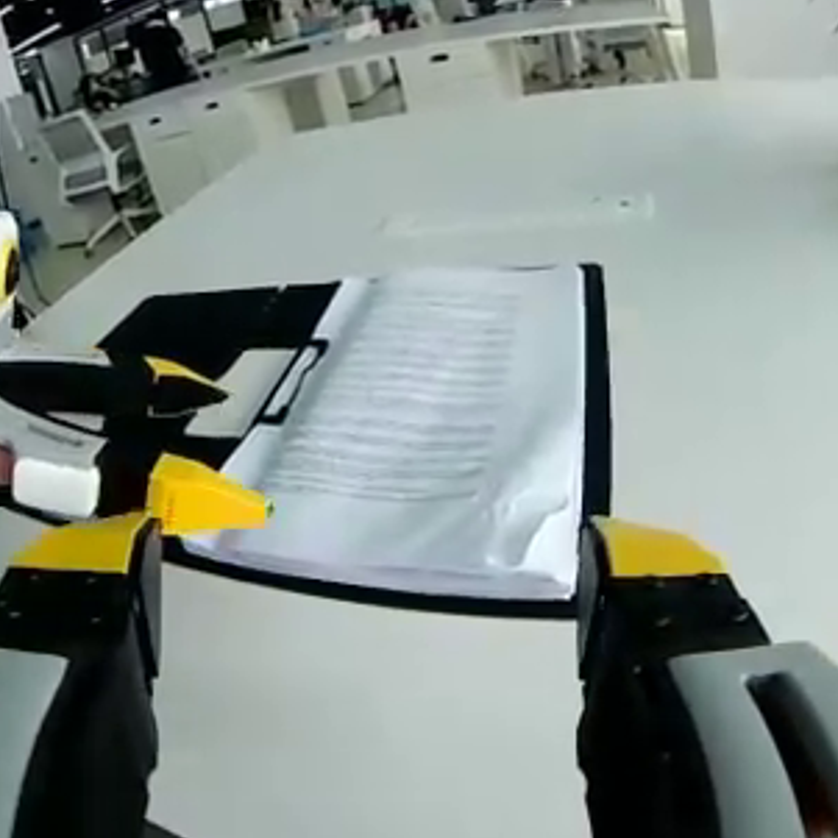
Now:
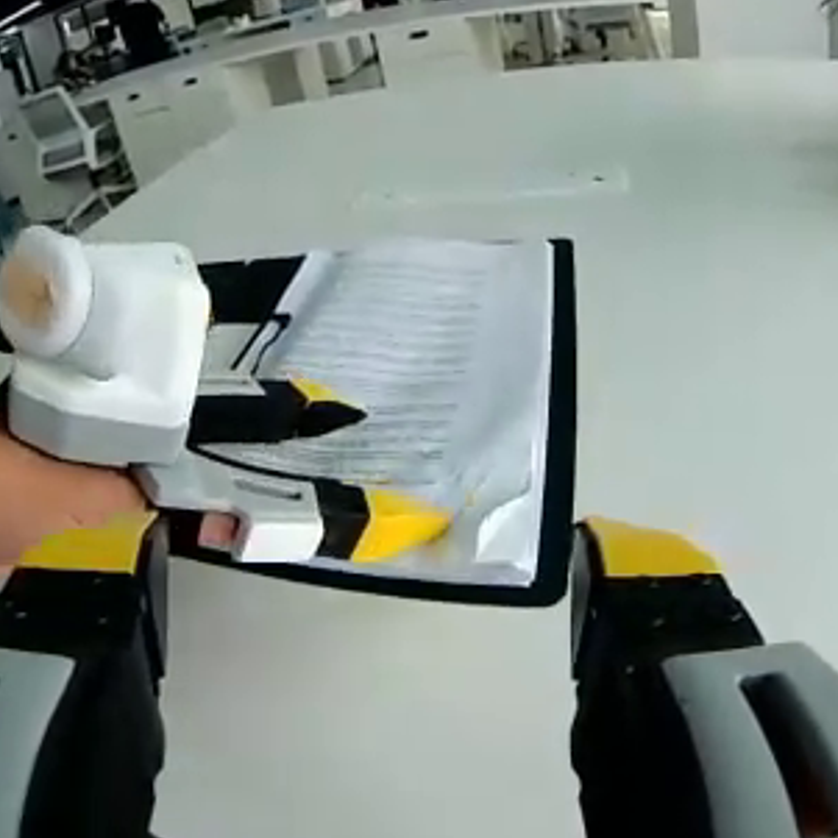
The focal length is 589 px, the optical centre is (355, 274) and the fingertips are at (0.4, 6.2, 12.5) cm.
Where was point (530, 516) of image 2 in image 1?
[568, 530]
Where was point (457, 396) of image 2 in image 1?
[495, 417]
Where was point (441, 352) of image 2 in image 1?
[478, 374]
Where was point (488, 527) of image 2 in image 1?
[528, 542]
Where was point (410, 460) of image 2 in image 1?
[451, 479]
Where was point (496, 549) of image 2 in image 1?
[538, 564]
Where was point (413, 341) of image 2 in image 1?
[450, 364]
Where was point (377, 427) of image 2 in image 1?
[417, 447]
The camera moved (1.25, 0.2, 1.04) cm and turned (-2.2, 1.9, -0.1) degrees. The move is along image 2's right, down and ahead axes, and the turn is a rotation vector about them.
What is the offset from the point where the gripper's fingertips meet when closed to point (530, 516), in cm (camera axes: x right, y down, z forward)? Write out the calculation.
In image 1: (568, 530)
Lens distortion: too large to triangulate
Depth ~ 24.4 cm
Right of the camera ~ 8.0 cm
Down from the camera ~ 11.0 cm
From the fingertips = (right, down, depth) - fingertips = (8.0, 11.0, 24.4) - (0.4, 6.2, 12.5) = (7.6, 4.8, 11.9) cm
If I closed now, would that point be between the fingertips? no
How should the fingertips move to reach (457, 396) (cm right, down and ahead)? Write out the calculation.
In image 1: (495, 417)
Lens distortion: too large to triangulate
Depth ~ 32.6 cm
Right of the camera ~ 5.8 cm
Down from the camera ~ 6.9 cm
From the fingertips = (right, down, depth) - fingertips = (5.8, 6.9, 32.6) - (0.4, 6.2, 12.5) = (5.4, 0.7, 20.1) cm
If I closed now, would that point be between the fingertips? no
